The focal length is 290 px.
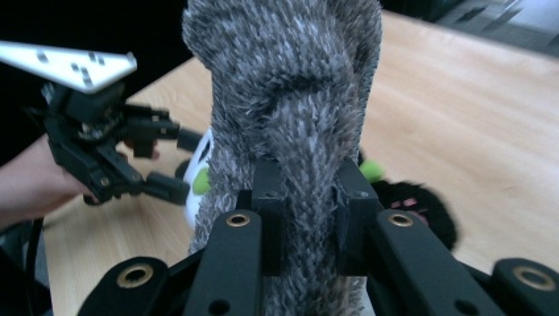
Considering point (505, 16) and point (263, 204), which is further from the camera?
point (505, 16)

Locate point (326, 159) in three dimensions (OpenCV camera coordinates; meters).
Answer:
(0.014, 0.001, 0.083)

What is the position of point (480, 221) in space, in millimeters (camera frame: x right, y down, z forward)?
(174, 56, 246)

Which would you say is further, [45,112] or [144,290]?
[45,112]

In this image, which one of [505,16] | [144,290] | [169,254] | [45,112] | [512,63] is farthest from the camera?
[505,16]

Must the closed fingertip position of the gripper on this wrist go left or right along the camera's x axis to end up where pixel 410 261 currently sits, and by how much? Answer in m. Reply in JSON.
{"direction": "right", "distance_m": 0.017}

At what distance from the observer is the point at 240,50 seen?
8.2 cm

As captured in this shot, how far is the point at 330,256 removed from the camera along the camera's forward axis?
0.09 metres

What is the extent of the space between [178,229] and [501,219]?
31.1 centimetres

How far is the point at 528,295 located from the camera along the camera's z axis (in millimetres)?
49

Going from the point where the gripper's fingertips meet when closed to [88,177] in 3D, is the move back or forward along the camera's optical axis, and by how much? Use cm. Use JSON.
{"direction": "forward", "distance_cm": 10.7}

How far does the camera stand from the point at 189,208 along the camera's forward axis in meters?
0.24

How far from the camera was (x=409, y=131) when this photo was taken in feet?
1.05

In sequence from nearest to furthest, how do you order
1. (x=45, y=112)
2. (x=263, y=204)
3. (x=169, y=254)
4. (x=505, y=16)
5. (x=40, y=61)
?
1. (x=263, y=204)
2. (x=40, y=61)
3. (x=45, y=112)
4. (x=169, y=254)
5. (x=505, y=16)

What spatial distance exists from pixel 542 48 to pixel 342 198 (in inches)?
63.55

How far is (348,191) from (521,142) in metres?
0.30

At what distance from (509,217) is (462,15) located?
1.61 meters

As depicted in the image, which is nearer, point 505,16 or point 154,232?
point 154,232

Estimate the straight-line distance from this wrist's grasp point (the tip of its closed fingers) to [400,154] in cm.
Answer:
22.7

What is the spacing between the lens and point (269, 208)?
7.5 centimetres

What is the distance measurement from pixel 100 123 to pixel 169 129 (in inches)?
2.39

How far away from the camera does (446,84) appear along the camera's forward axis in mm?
348

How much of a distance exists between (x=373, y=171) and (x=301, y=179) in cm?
11.2

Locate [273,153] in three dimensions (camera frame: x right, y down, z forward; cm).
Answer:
(-0.2, -0.1, 8.9)

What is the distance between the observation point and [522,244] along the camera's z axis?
8.97 inches

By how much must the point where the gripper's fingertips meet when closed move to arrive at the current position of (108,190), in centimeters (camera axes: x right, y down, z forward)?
(-14.0, 1.9, 10.7)

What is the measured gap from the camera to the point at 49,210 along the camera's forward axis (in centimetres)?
28.4
